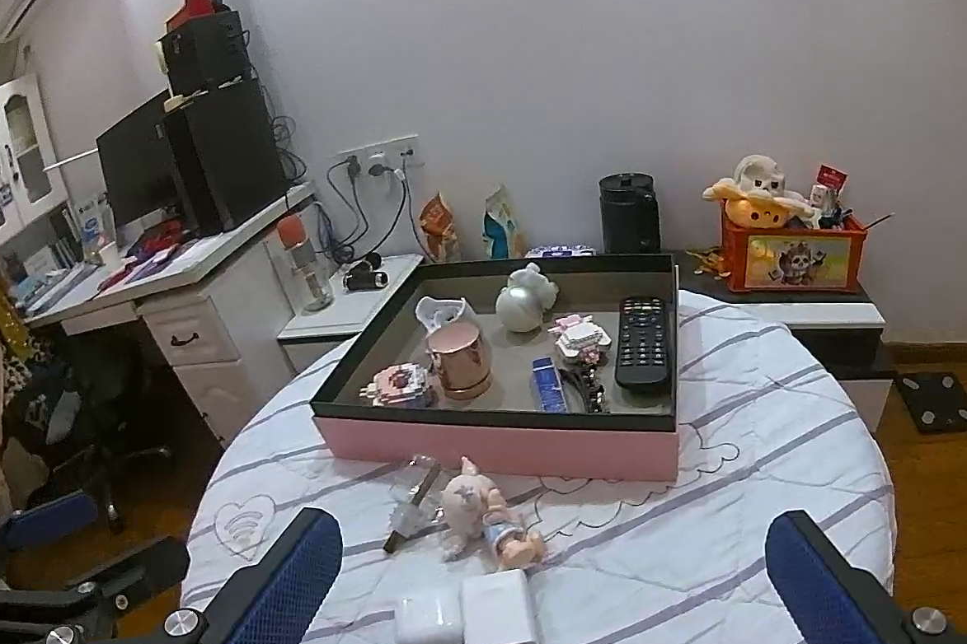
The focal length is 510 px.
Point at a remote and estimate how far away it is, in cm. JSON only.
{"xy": [644, 343], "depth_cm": 43.5}
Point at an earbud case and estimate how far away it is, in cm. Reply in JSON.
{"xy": [428, 623], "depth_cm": 26.2}
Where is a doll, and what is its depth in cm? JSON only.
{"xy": [481, 514], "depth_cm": 31.1}
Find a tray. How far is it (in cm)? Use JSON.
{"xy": [510, 450], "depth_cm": 35.1}
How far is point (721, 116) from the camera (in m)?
1.086
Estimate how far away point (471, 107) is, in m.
1.163
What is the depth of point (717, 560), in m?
0.283
